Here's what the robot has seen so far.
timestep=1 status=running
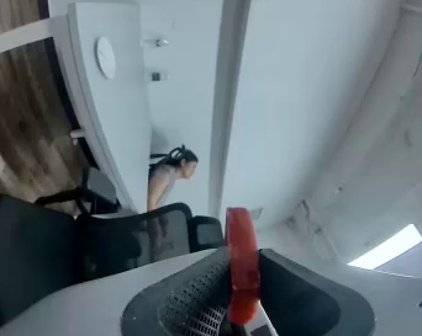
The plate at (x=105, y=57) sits 0.54 m from the camera.
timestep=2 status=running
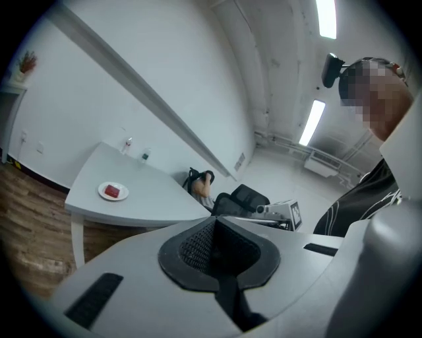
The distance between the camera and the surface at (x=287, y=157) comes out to 2.82 m.
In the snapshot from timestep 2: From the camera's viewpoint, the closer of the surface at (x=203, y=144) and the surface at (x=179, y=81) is the surface at (x=179, y=81).
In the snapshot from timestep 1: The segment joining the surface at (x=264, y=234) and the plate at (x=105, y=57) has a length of 3.54 m.
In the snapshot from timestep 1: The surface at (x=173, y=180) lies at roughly 1.57 m from the camera.
